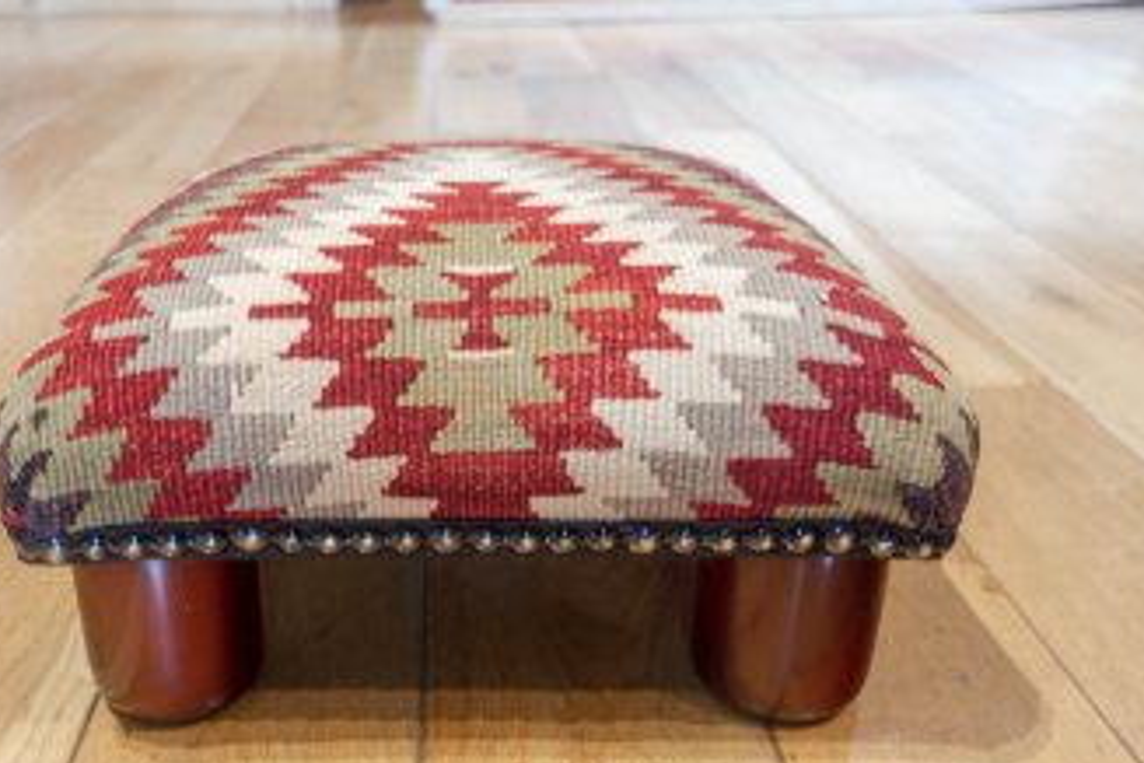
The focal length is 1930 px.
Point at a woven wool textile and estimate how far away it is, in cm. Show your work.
Location: (477, 362)
Edge pixels: (29, 362), (946, 369)
Size in pixels = √((946 - 29)² + (369 - 362)²) = 917 px
Real size ≈ 29.3 cm
Distance = focal length × real size / size in pixels = 1930 × 29.3 / 917 = 61.7 cm
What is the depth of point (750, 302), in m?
0.639
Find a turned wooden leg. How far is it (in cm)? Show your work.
Location: (788, 631)
Edge pixels: (694, 649), (879, 610)
Size in pixels = √((879 - 694)² + (649 - 610)²) = 189 px
Real size ≈ 6.5 cm
Distance = focal length × real size / size in pixels = 1930 × 6.5 / 189 = 66.4 cm
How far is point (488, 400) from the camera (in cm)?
60.7
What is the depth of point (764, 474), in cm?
60.5
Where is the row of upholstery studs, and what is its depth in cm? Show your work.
Location: (470, 540)
Edge pixels: (22, 547), (932, 547)
Size in pixels = 932 - 22 = 910 px
Real size ≈ 29.2 cm
Distance = focal length × real size / size in pixels = 1930 × 29.2 / 910 = 61.9 cm
